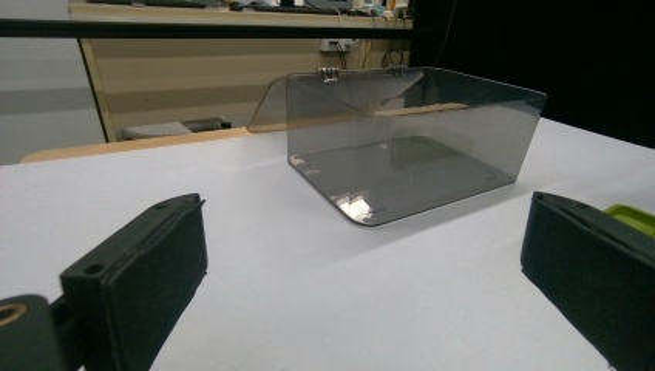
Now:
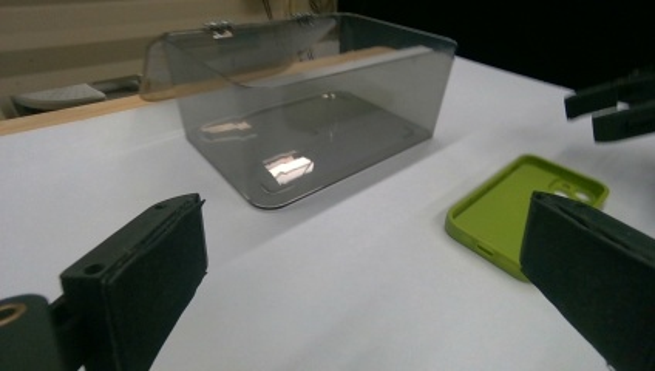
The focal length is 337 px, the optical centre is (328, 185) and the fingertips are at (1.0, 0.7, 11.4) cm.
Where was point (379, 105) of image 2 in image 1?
[460, 151]
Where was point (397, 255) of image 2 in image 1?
[487, 279]
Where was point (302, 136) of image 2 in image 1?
[392, 169]
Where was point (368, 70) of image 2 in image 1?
[452, 117]
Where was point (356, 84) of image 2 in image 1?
[438, 130]
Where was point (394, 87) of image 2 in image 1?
[477, 135]
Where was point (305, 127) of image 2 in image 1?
[394, 162]
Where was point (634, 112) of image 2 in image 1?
out of view
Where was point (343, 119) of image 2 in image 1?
[427, 160]
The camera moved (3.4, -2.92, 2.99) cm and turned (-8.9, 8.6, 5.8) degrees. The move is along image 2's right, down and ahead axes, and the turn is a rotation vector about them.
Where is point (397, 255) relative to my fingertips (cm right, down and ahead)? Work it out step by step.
Match in image 1: (487, 279)
Lens distortion: small
With the camera's turn undone = (487, 279) rotated by (8.9, -8.6, -5.8) degrees = (431, 208)
Parallax in y = 208 - 255 = -47 px
Pixels from centre = 208 - 185 = 23 px
Depth = (focal length * move down - pixels from centre * move ahead) / parallax = (337 * (-2.92) - 23 * 2.99) / (-47) = (-984.04 - 68.77) / (-47) = -1052.81 / (-47) = 22.4 cm
Right of the camera = (x - centre x) * depth / focal length = (397 - 328) * 22.4 / 337 = 4.6 cm
Down from the camera = (y - centre y) * depth / focal length = (255 - 185) * 22.4 / 337 = 4.7 cm
Offset = (right, down, depth) - fingertips = (4.6, 4.7, 22.4) - (1.0, 0.7, 11.4) = (3.6, 4.0, 11.0) cm
Would closing now pinch that exact spot? no
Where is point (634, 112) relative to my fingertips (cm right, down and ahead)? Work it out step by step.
Match in image 1: out of view, so can't triangulate
Estimated depth ≈ 24.6 cm
Right of the camera ≈ 22.6 cm
Down from the camera ≈ -5.5 cm
Offset = (right, down, depth) - fingertips = (22.6, -5.5, 24.6) - (1.0, 0.7, 11.4) = (21.6, -6.2, 13.2) cm
Would closing now pinch that exact spot? no
